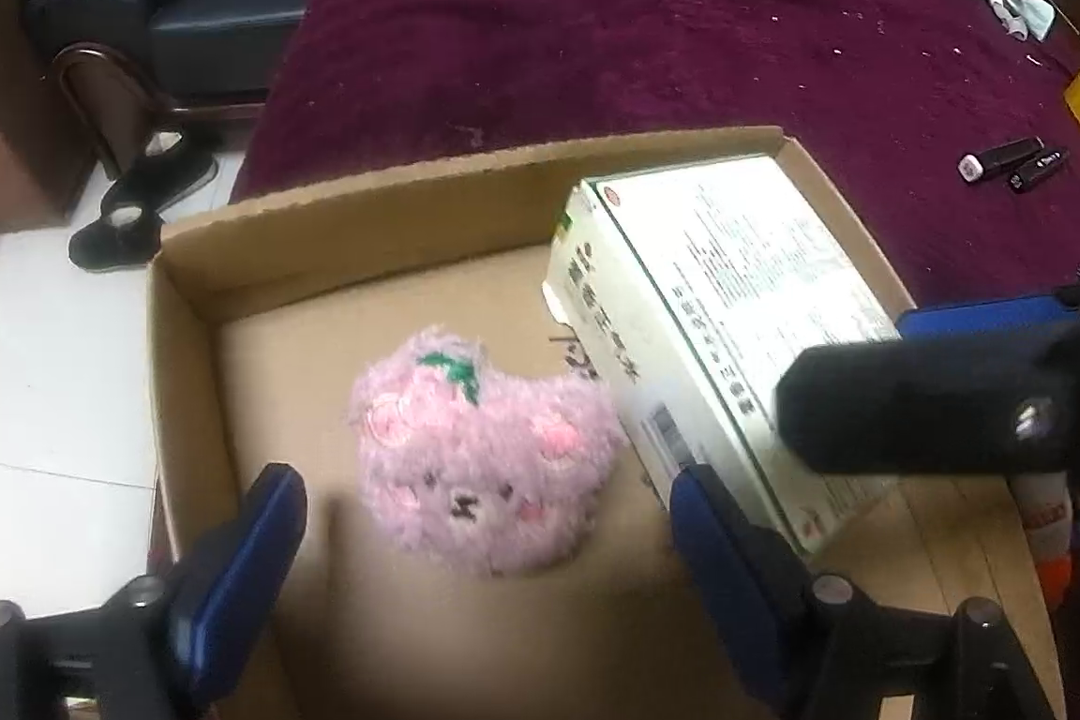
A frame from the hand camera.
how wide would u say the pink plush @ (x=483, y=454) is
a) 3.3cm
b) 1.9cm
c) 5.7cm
c
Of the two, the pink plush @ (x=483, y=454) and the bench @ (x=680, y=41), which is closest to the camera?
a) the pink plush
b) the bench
a
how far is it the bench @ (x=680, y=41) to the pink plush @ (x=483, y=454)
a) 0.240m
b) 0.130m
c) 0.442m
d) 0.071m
a
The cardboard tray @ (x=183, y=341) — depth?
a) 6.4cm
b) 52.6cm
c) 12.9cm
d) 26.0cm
c
